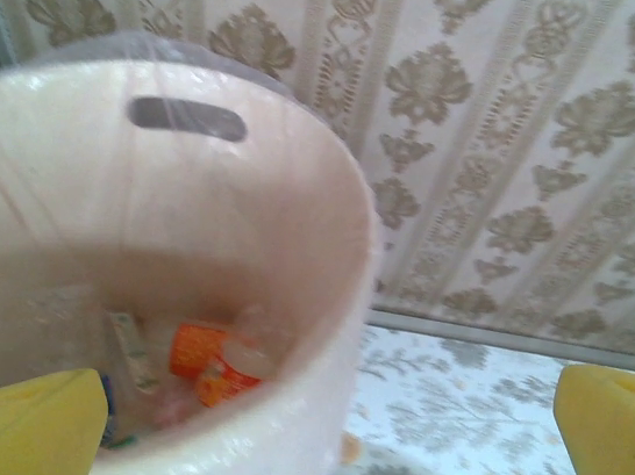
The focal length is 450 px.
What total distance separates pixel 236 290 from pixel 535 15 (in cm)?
34.7

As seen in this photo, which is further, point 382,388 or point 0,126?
point 382,388

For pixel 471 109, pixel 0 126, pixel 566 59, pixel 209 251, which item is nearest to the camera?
pixel 0 126

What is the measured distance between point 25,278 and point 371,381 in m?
0.346

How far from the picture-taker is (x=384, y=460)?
448mm

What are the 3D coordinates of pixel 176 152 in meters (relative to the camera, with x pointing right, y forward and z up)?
(-0.112, 0.357, 0.067)

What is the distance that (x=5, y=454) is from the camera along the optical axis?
0.068m

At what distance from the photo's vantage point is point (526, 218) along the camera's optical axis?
44.7cm

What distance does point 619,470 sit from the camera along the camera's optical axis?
76 millimetres

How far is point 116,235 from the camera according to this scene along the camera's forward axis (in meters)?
0.398

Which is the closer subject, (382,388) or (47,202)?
(47,202)

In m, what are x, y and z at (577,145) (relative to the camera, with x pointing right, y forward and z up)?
(0.221, 0.378, 0.078)

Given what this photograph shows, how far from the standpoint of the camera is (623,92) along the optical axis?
339mm

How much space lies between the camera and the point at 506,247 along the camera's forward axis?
479 mm

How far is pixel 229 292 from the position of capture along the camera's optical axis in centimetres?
46.4

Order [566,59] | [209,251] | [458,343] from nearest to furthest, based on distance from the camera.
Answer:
[566,59], [209,251], [458,343]

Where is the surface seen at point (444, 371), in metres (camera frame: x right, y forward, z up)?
(0.146, 0.521, -0.153)

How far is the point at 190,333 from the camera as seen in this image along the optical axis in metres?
0.433

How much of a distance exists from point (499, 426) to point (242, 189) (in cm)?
37.1

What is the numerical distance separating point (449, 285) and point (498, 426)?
0.522ft

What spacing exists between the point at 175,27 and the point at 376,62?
15.7 centimetres

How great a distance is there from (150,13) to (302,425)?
31.3 centimetres

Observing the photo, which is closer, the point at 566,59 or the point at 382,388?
the point at 566,59
